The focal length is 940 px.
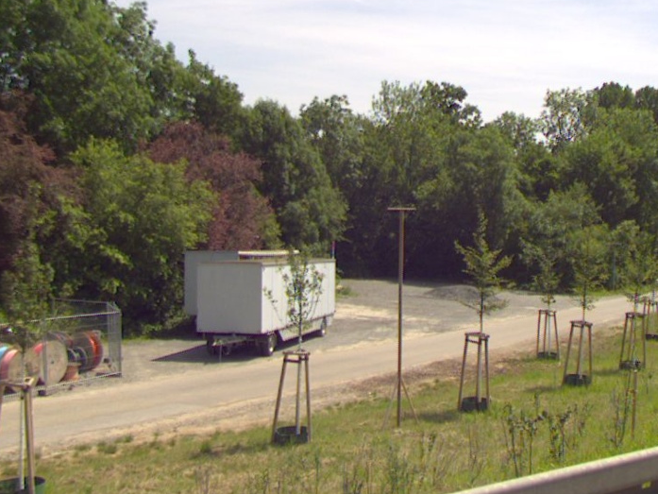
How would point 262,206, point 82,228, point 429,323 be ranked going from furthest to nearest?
1. point 262,206
2. point 429,323
3. point 82,228

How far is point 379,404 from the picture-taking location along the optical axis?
23241 millimetres

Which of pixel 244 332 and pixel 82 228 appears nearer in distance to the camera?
pixel 244 332

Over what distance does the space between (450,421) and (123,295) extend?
2117cm

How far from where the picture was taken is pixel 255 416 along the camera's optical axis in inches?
925

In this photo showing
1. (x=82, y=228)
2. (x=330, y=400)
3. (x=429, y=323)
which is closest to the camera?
(x=330, y=400)

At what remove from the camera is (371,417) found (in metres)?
21.3

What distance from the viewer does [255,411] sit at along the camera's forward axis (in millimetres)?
23973

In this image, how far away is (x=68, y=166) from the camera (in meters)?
40.8

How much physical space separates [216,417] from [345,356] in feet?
36.5

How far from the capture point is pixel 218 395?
2548cm

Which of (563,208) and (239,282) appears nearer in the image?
(239,282)

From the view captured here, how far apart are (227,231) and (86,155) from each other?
11.6m

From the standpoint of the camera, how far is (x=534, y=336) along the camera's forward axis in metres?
42.2

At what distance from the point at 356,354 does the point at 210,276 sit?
6071 mm

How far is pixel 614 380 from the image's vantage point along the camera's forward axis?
89.1 ft

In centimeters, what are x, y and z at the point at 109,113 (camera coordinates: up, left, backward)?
(605, 1036, -4452)

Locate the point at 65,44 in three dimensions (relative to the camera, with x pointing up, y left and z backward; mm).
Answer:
(9873, 13357, -47774)

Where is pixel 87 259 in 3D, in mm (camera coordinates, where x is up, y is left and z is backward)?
(-483, 9938, -38782)

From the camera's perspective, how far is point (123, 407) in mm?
23311

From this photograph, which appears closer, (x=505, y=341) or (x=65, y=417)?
(x=65, y=417)

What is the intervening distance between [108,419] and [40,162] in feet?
61.0

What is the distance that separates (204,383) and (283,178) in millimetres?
36442
